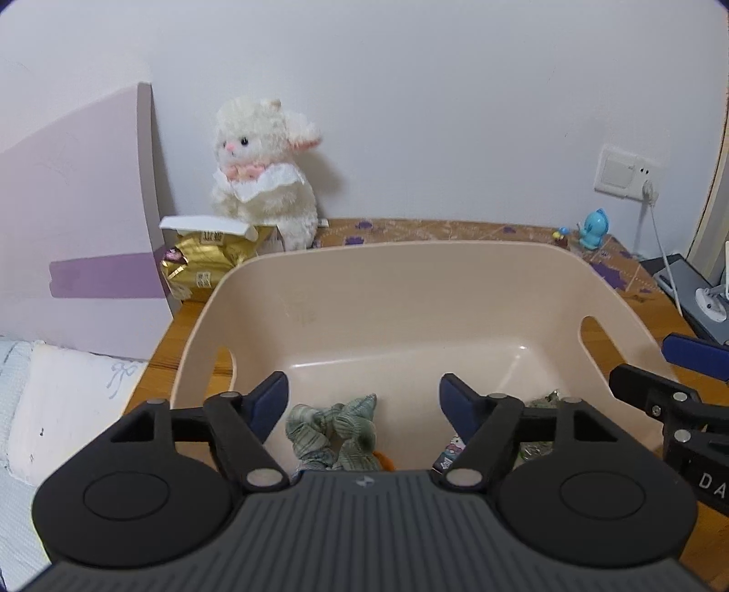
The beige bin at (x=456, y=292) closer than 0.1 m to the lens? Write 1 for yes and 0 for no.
0

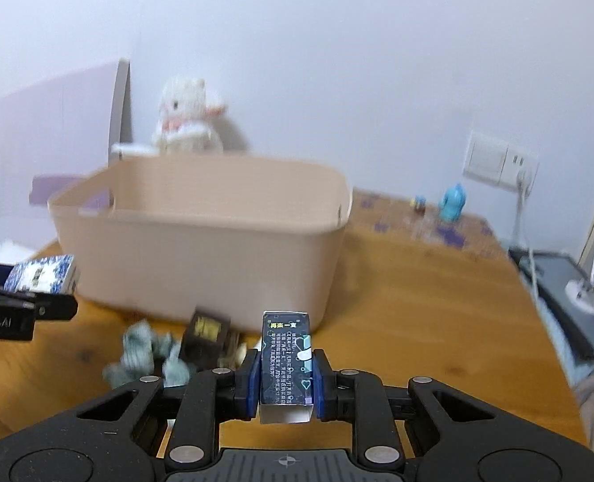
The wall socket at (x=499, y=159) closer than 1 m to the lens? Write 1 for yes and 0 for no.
1

